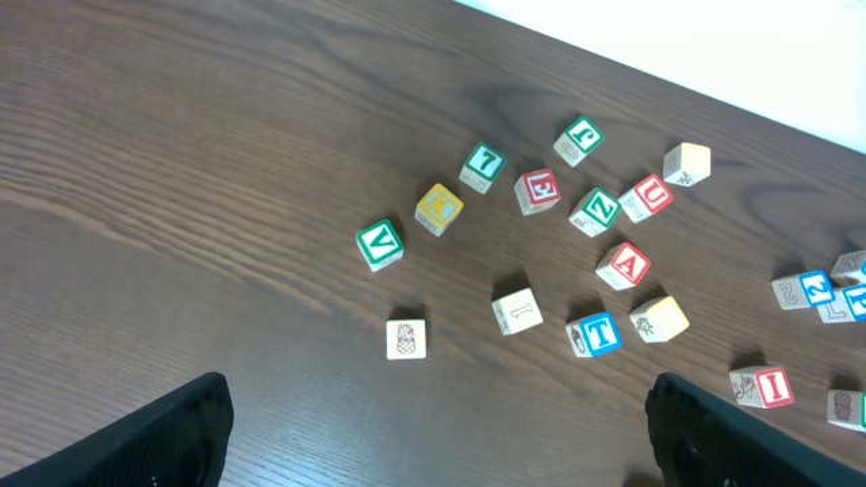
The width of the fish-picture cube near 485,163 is 29 millimetres.
